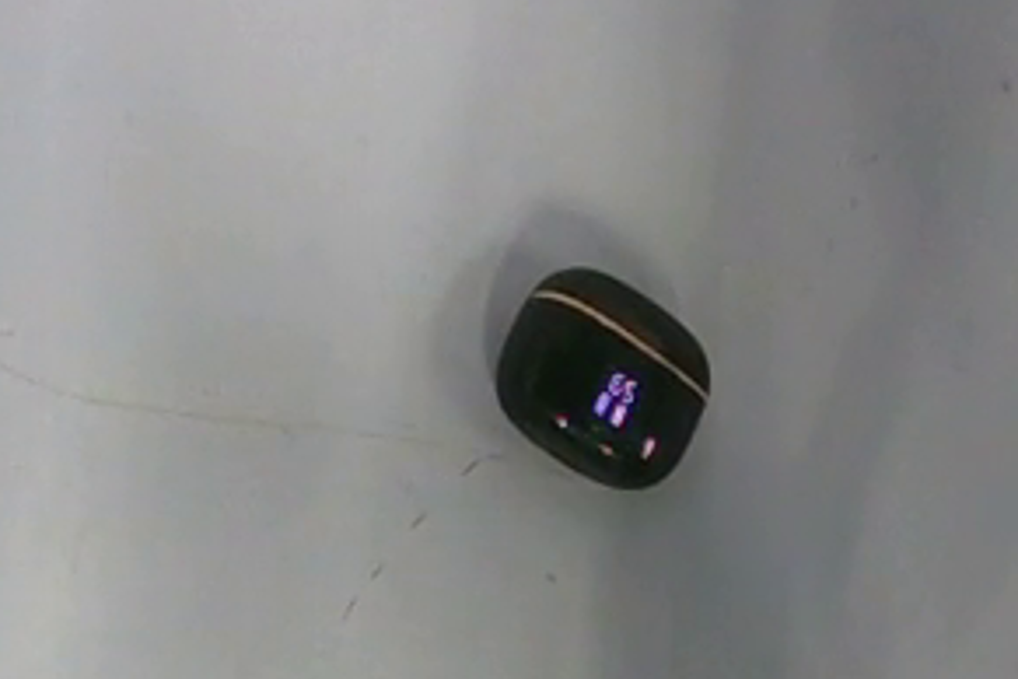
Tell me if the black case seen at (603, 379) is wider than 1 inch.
Yes
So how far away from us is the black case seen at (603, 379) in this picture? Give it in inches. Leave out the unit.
14.1
